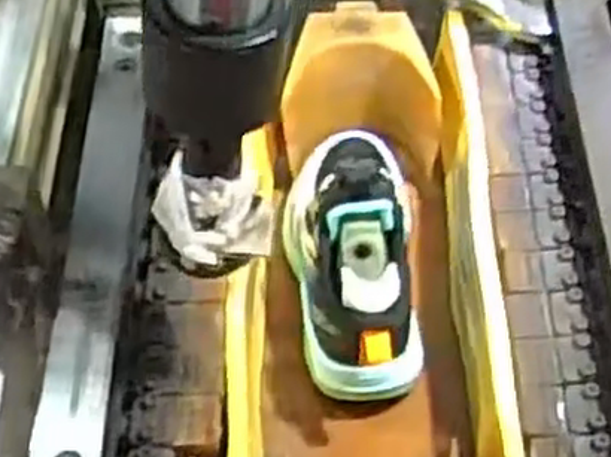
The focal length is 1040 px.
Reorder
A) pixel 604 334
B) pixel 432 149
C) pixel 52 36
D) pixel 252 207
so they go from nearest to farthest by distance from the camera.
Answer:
1. pixel 252 207
2. pixel 604 334
3. pixel 52 36
4. pixel 432 149

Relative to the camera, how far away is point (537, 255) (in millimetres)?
603

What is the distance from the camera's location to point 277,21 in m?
0.402

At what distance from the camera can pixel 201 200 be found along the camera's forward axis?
0.463 meters

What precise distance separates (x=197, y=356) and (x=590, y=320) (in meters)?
0.219

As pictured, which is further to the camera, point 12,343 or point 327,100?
point 327,100

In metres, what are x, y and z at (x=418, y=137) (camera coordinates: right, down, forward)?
(0.079, -0.064, 0.725)

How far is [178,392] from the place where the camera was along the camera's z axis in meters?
0.553

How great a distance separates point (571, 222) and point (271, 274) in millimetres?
205

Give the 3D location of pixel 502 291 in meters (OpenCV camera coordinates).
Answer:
(0.114, 0.036, 0.590)

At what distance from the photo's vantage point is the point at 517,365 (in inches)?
22.02

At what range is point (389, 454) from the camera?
0.620 metres

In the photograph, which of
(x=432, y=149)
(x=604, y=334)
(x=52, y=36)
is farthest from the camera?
(x=432, y=149)

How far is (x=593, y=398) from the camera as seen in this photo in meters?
0.540

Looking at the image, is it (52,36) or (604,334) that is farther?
(52,36)

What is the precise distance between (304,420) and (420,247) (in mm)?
156

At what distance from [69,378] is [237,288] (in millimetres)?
118

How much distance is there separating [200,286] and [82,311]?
80 mm

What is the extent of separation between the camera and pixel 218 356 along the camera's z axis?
22.55 inches

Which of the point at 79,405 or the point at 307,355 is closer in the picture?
the point at 79,405

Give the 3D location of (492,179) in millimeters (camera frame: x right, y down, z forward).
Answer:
(118, -31, 648)

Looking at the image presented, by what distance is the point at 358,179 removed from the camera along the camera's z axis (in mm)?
608

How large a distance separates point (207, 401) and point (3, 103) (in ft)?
0.677
